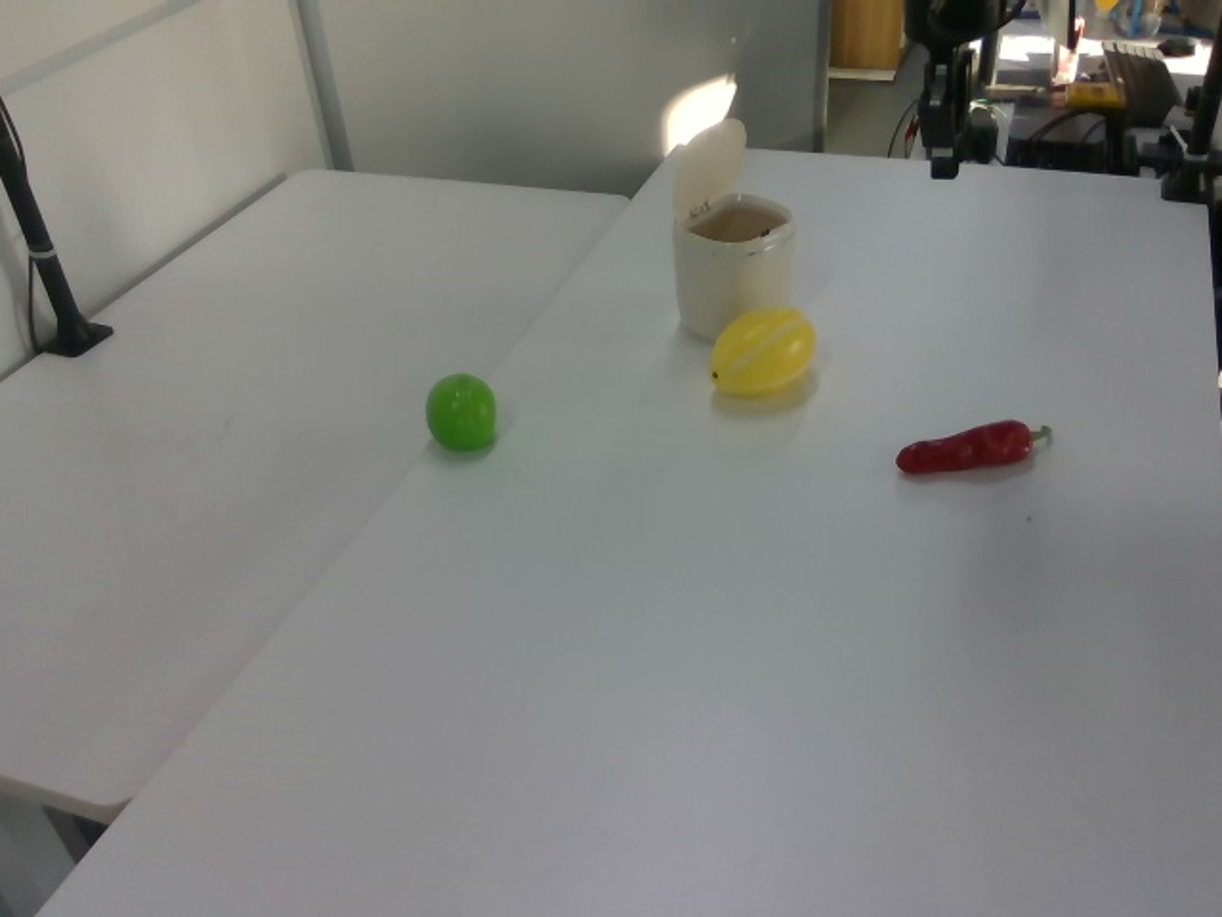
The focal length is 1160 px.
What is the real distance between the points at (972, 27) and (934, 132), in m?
0.091
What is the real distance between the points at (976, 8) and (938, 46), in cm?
3.9
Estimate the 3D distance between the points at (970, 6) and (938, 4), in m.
0.025
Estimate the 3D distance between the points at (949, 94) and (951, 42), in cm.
4.6
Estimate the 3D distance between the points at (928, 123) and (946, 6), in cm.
9.1
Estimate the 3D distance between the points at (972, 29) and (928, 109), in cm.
6.8
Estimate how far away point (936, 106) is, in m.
0.939
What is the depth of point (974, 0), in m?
0.910
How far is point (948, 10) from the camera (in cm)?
91.5
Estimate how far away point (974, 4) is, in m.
0.912
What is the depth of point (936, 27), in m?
0.927
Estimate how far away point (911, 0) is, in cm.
93.1
